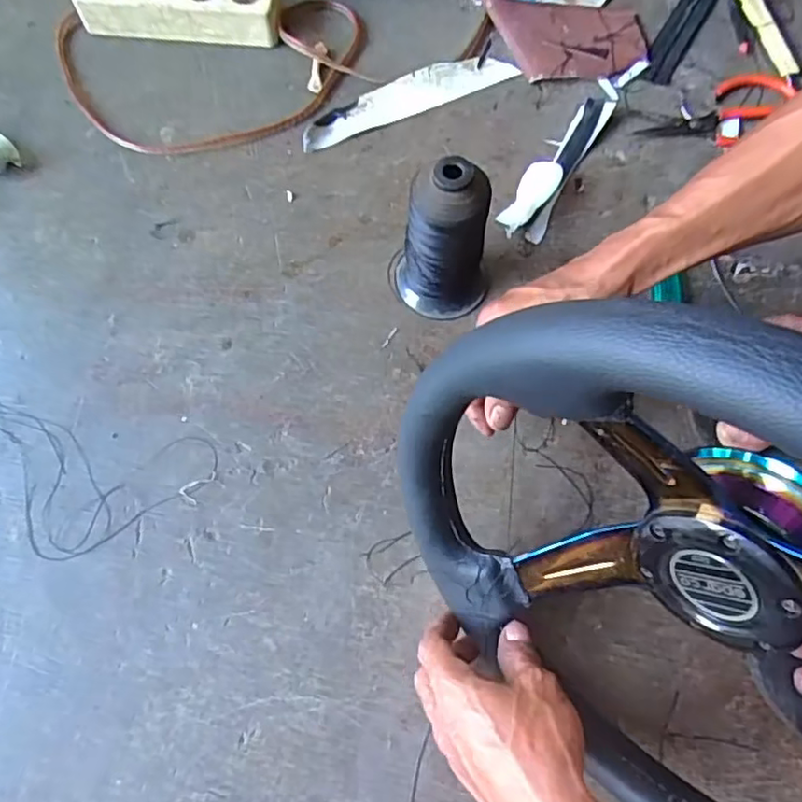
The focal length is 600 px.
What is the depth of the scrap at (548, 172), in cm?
56.3
